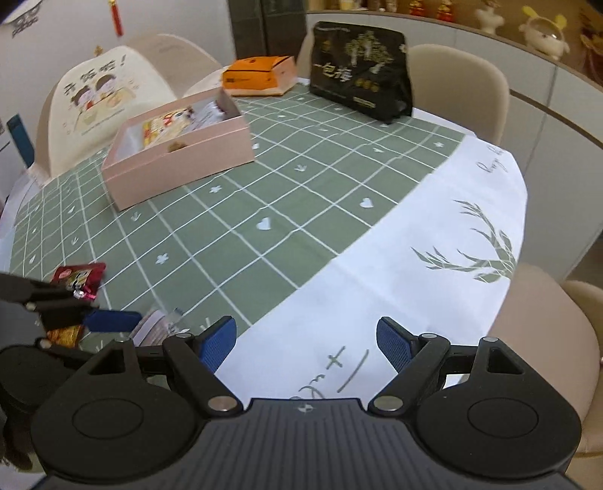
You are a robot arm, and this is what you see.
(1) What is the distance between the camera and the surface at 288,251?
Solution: ~25.0cm
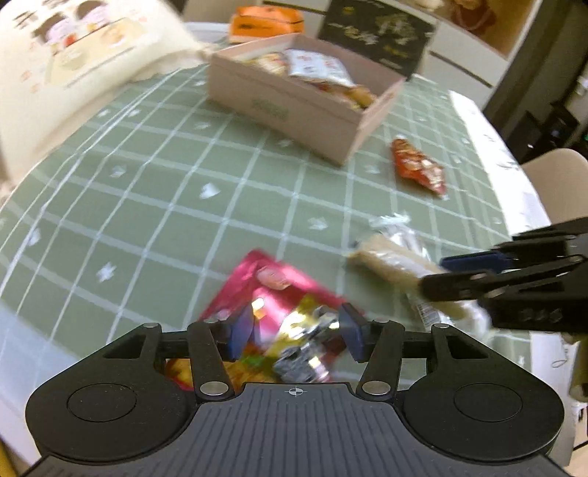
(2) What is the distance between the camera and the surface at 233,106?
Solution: ~29.4cm
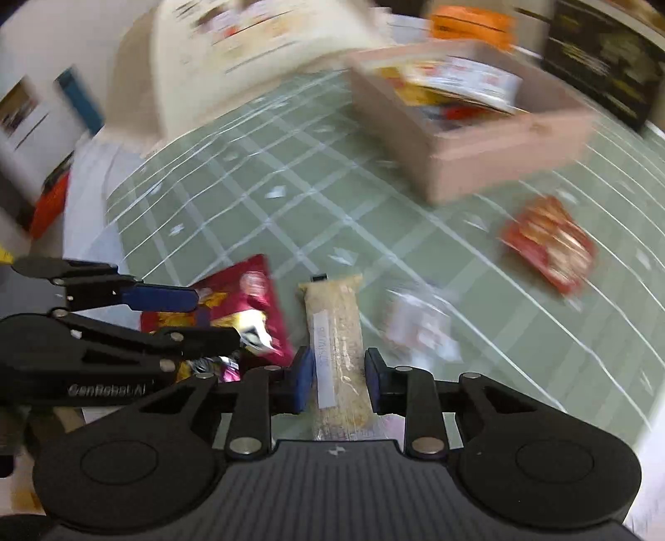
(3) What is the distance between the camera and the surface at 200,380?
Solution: ~8.1cm
